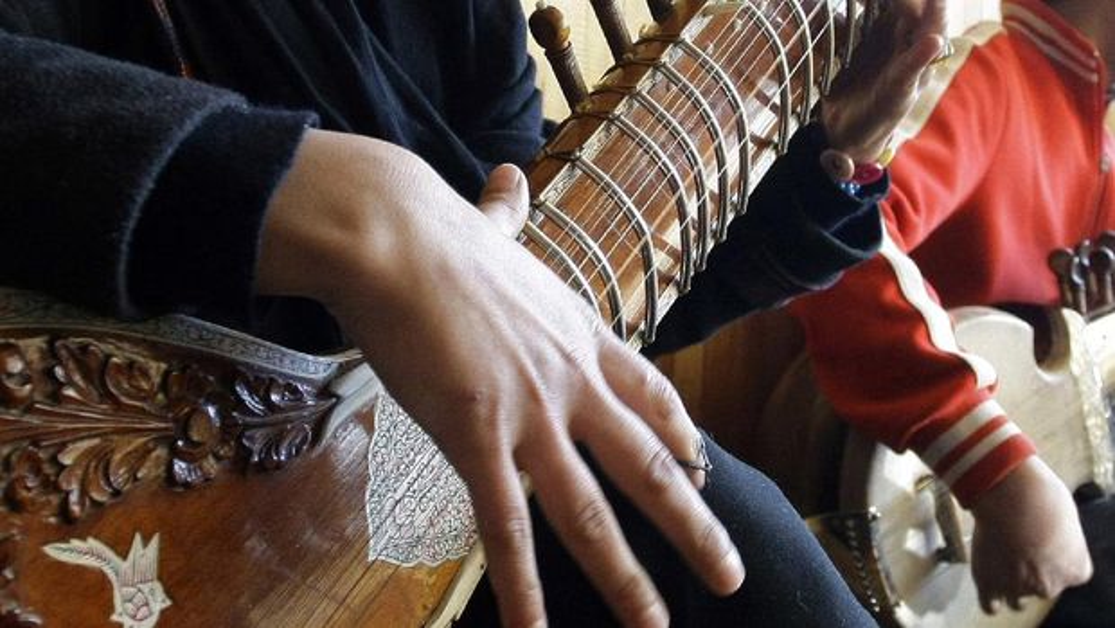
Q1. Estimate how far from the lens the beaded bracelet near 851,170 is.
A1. 143.8cm

